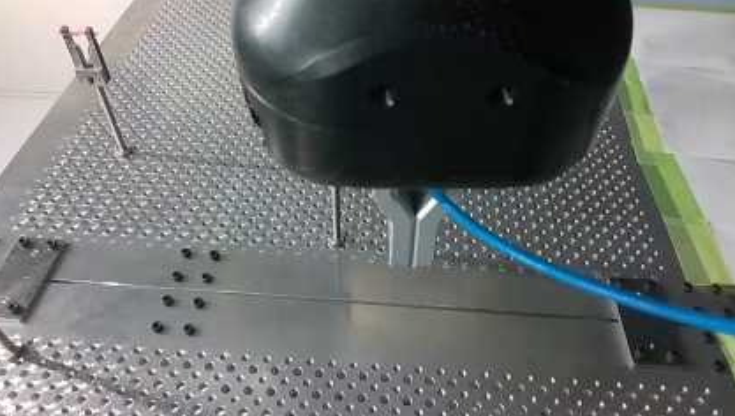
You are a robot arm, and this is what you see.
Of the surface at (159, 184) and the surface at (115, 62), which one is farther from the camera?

surface at (115, 62)

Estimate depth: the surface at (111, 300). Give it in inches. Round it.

21

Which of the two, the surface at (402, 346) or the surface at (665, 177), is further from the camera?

surface at (665, 177)

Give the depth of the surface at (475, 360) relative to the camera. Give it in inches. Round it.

20

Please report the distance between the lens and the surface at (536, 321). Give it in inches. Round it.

21

